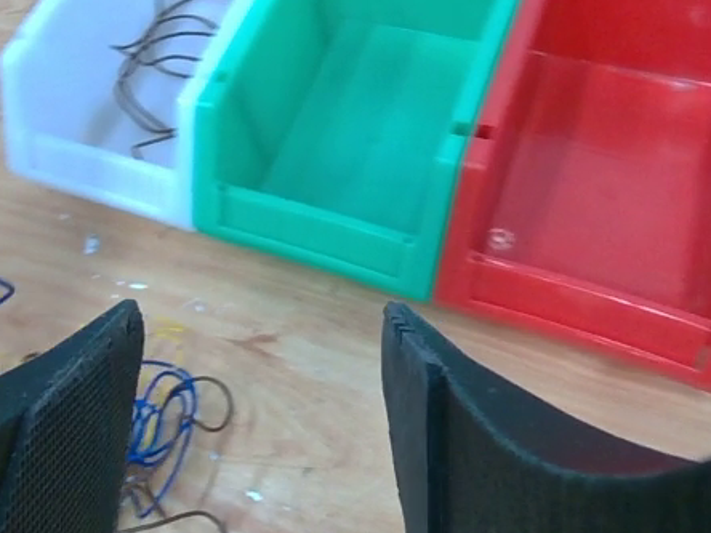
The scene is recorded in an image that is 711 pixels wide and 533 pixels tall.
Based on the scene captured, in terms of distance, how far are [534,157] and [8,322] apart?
292mm

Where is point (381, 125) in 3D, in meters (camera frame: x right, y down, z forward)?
(0.014, -0.078, 0.380)

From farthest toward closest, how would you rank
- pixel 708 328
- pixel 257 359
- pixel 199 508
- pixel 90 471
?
1. pixel 257 359
2. pixel 199 508
3. pixel 708 328
4. pixel 90 471

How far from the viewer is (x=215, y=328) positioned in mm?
343

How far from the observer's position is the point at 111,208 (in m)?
0.38

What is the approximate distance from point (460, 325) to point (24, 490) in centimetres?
26.5

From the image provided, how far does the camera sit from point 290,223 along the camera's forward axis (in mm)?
315

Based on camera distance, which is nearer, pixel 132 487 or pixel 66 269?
pixel 132 487

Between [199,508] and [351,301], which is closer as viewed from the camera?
[199,508]

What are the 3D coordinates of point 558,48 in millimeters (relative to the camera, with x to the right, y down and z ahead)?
(109, -118, 377)

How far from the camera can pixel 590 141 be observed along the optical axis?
359 millimetres

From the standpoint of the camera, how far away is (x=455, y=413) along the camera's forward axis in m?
0.09

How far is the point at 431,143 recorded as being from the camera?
1.219 ft

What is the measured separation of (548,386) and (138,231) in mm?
225

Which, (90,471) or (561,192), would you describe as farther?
(561,192)

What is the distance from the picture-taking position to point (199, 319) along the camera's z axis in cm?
34.7

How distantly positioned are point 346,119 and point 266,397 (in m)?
0.16

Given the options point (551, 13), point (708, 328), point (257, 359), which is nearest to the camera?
point (708, 328)

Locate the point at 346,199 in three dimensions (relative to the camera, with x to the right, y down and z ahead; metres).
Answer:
(-0.005, -0.036, 0.363)

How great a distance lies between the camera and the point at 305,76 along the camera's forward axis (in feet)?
1.26

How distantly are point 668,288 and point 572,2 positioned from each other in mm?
147

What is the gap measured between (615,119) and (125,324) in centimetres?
30.7

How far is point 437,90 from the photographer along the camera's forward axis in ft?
1.26
